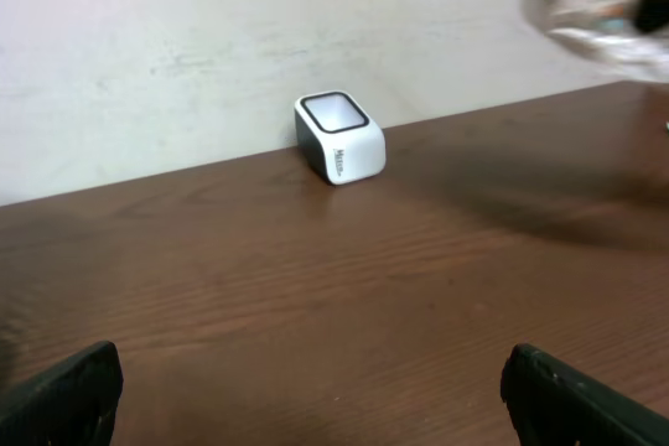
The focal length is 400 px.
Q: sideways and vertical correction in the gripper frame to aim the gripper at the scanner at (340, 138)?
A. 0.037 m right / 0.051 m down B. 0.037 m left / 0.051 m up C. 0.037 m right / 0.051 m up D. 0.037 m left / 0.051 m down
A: A. 0.037 m right / 0.051 m down
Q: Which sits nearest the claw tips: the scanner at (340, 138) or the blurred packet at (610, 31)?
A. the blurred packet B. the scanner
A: A. the blurred packet
